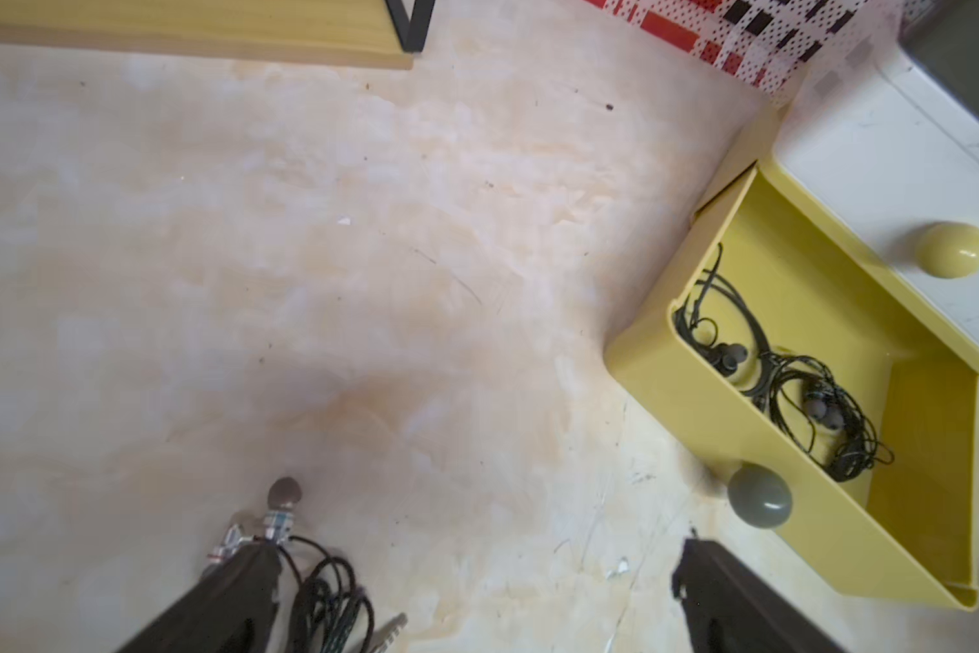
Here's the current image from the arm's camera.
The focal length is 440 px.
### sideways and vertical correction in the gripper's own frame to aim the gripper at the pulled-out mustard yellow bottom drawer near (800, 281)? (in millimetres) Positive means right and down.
252, 41

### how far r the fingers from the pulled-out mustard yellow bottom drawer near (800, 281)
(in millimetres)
359

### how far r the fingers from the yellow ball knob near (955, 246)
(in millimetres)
297

